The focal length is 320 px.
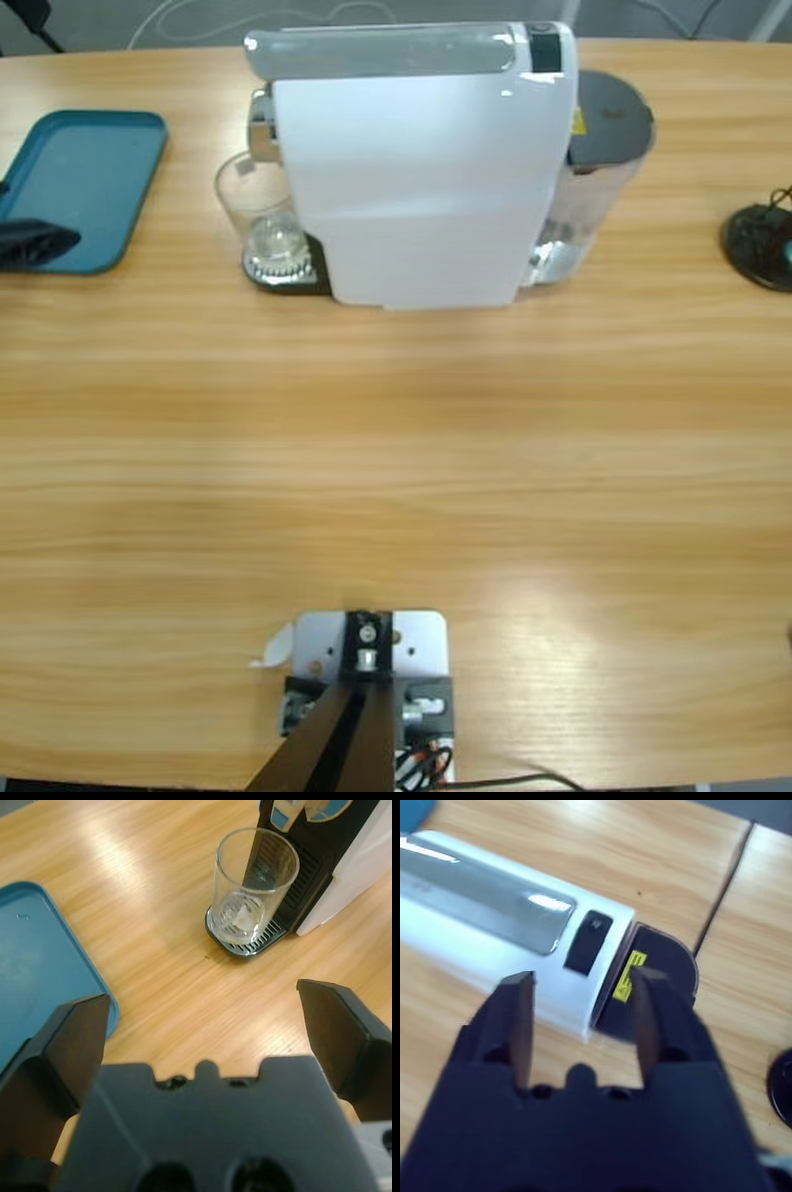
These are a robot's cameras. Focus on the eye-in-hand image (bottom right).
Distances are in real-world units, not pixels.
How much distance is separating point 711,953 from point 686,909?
0.241ft

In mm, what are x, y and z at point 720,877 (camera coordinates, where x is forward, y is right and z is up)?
(487, 185, 178)

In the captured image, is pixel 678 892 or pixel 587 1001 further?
pixel 678 892

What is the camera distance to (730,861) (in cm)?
49.3

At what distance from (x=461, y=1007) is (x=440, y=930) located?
21.6cm

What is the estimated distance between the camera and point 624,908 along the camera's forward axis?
0.25m

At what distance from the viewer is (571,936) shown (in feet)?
0.74

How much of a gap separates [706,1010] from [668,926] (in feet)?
0.43

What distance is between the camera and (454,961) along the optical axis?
259 millimetres

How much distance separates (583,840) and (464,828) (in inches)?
7.64

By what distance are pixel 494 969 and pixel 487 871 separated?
0.08m

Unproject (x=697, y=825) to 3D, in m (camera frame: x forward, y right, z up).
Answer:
(0.508, 0.159, 0.268)

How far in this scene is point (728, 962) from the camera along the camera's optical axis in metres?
0.46

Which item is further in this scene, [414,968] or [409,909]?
[414,968]

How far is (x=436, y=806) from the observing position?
0.51m

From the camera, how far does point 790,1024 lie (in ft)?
1.44

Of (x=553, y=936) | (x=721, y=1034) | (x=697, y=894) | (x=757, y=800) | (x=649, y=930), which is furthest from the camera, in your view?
(x=757, y=800)

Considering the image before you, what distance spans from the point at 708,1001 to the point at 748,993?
0.06 m

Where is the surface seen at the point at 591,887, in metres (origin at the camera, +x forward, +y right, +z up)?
(0.481, -0.006, 0.164)

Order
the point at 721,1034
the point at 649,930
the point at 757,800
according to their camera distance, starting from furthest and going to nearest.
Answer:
the point at 757,800
the point at 721,1034
the point at 649,930

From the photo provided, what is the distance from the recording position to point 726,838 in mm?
502

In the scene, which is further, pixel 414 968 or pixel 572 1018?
pixel 414 968

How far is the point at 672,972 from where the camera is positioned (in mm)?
276
